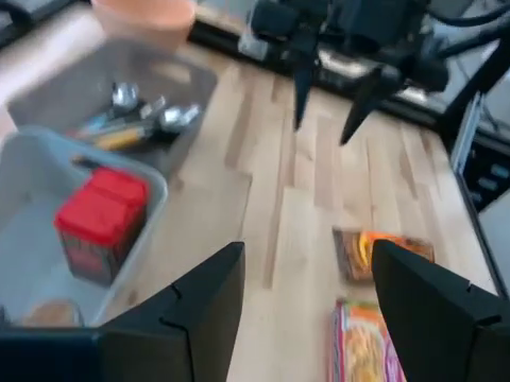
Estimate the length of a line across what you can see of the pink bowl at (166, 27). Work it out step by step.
Physical size: about 12.3 cm
Edge pixels: (102, 25), (191, 25)
Size in the image = 191 - 102 = 89 px
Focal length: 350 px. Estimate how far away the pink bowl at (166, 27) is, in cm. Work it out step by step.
Distance = focal length * physical size / size in the image = 350 * 12.3 / 89 = 48.4 cm
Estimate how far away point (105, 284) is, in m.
0.300
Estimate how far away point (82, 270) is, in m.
0.287
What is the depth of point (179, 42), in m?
0.536
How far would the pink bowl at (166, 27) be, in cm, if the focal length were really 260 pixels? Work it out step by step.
Distance = focal length * physical size / size in the image = 260 * 12.3 / 89 = 35.9 cm
